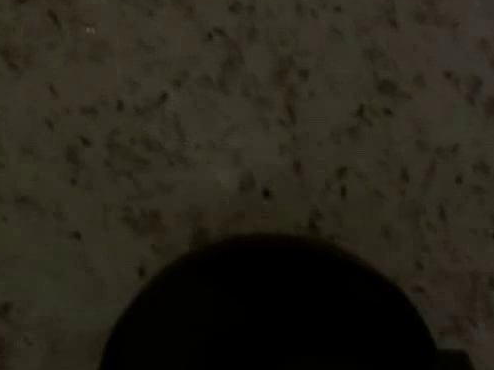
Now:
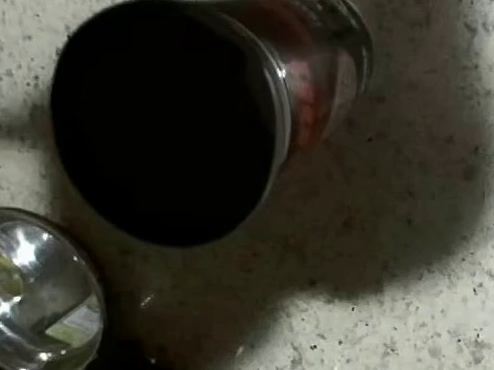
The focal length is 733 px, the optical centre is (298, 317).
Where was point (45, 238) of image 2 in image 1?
out of view
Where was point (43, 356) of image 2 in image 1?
out of view
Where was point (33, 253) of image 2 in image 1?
out of view
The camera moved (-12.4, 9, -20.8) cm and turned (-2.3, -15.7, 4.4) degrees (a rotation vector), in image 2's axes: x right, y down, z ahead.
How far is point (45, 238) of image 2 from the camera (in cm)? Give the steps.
Match in image 1: out of view, so can't triangulate
Estimated depth ≈ 52.1 cm
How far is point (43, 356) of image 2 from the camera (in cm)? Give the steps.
Match in image 1: out of view, so can't triangulate
Estimated depth ≈ 55.4 cm
